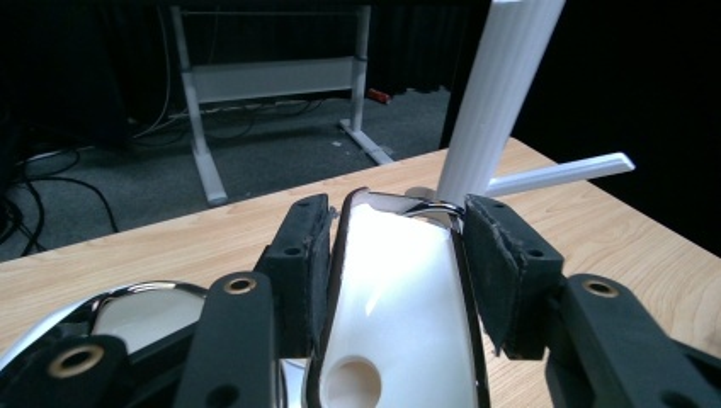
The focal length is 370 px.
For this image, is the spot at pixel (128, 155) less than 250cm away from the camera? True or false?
true
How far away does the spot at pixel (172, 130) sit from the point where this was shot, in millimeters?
1789mm
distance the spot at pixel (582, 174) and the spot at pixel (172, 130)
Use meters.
1.966m
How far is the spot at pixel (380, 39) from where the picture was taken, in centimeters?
215.6cm
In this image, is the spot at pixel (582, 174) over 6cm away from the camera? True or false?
true
